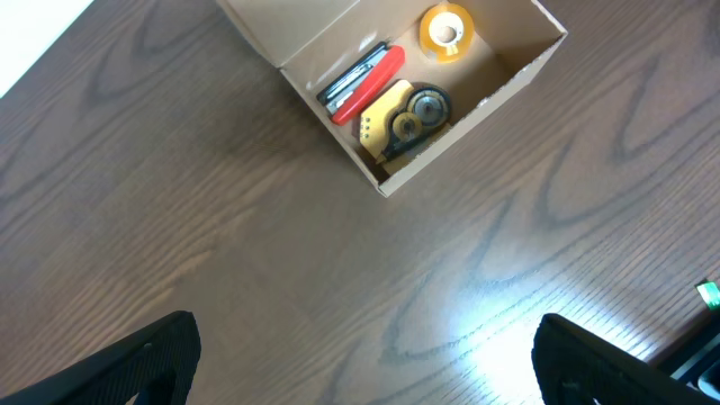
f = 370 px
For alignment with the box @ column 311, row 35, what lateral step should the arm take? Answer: That's 4.4 centimetres to the left.
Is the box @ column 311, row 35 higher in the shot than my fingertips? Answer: Yes.
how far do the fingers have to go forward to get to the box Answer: Something like 26.8 centimetres.
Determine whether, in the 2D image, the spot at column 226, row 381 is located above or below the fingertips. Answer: The spot at column 226, row 381 appears below the fingertips in the 2D image.
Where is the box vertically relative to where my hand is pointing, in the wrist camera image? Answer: The box is 6.4 centimetres up.
